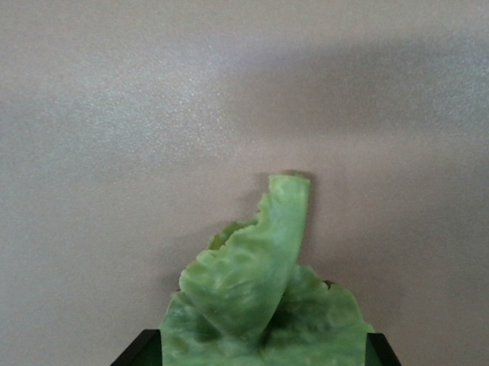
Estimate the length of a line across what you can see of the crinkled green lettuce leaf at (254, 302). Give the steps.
True size: about 8.3 cm
Edge pixels: (171, 302), (356, 302)
Size in the image = 356 - 171 = 185 px
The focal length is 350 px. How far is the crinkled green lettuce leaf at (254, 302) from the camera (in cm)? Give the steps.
Distance = focal length * true size / size in the image = 350 * 8.3 / 185 = 15.7 cm
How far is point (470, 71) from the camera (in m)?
0.132
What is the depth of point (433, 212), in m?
0.151
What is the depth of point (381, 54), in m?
0.132
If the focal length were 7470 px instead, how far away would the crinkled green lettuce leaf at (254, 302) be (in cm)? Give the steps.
Distance = focal length * true size / size in the image = 7470 * 8.3 / 185 = 335.1 cm
